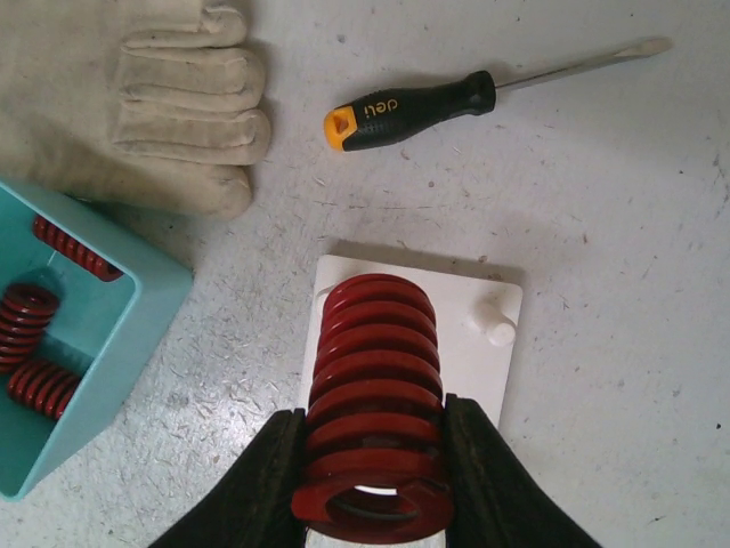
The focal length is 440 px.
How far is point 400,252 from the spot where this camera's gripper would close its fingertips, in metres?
0.184

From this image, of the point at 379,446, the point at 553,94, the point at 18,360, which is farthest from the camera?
the point at 18,360

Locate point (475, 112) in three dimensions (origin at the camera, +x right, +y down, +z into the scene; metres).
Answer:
(0.065, -0.091, 0.252)

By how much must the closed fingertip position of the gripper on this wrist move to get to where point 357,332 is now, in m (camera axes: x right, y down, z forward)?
(-0.002, -0.020, 0.003)

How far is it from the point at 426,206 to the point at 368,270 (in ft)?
0.171

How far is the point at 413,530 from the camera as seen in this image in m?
0.086

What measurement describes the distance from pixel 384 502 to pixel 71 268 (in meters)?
0.289

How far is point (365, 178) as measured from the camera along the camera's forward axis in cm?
27.2

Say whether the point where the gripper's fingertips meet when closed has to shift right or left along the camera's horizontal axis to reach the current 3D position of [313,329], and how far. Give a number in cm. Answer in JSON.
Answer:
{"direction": "left", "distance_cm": 3.1}

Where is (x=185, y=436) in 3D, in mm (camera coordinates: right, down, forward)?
(-119, 110, 296)

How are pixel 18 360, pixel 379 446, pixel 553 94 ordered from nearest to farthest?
pixel 379 446
pixel 553 94
pixel 18 360

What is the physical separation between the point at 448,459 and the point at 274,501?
0.032 metres

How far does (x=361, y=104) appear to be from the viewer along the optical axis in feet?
0.795

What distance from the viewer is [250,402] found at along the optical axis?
0.289m

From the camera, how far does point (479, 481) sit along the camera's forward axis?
6.2 cm

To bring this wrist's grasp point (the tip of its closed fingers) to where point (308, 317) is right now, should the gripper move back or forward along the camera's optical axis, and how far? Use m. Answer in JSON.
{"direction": "forward", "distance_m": 0.186}

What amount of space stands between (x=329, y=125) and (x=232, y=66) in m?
0.069

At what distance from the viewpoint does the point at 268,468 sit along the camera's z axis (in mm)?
66

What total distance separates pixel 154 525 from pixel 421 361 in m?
0.302

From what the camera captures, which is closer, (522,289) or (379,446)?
(379,446)

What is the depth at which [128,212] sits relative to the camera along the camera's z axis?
0.289m

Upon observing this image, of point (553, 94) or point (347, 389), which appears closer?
point (347, 389)

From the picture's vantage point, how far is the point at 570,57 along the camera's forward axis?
0.837 ft

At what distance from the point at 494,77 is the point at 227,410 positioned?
0.267 m

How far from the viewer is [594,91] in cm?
25.6

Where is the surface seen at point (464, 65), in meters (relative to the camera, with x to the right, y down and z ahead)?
(0.061, -0.123, 0.262)
